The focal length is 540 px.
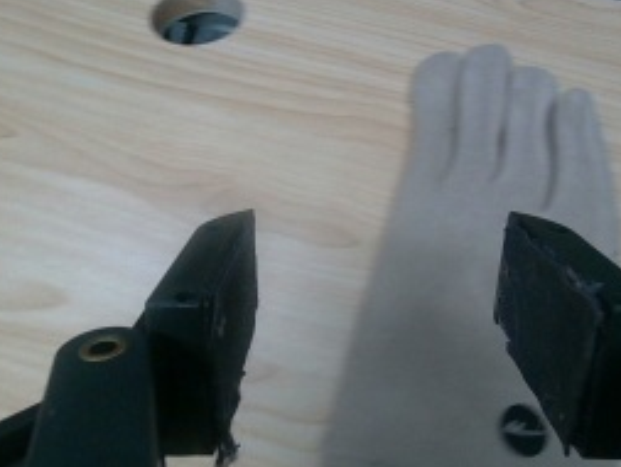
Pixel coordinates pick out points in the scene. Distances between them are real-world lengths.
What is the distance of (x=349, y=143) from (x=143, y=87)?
0.340 feet

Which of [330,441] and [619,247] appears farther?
[619,247]

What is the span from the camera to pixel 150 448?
0.171 feet

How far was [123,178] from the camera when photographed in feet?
0.745

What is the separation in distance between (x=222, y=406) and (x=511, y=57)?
0.241m

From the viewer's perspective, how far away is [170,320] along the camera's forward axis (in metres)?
0.072

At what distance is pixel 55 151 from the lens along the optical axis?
0.776 ft

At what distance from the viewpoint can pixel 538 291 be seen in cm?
8.6

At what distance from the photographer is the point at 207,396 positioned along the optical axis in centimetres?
7.5

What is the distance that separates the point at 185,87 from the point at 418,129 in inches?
4.41

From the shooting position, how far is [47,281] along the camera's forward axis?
203mm

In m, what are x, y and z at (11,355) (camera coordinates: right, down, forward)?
(-0.104, 0.042, 0.188)

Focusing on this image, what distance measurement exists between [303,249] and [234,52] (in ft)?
0.391

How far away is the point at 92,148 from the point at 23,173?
3.0cm

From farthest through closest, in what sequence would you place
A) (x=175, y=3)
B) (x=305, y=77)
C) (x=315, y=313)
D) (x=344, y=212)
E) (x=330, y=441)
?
1. (x=175, y=3)
2. (x=305, y=77)
3. (x=344, y=212)
4. (x=315, y=313)
5. (x=330, y=441)

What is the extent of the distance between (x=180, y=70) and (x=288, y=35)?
0.189ft

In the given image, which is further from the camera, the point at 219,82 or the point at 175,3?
the point at 175,3

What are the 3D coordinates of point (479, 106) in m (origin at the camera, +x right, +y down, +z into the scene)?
(0.071, -0.053, 0.222)

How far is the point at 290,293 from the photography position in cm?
19.7

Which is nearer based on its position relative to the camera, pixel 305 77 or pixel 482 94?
pixel 482 94

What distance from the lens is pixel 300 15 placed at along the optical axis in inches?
11.02

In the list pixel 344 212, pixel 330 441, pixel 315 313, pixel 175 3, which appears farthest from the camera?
pixel 175 3

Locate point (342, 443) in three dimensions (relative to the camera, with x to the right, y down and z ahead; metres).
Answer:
(0.010, 0.064, 0.163)
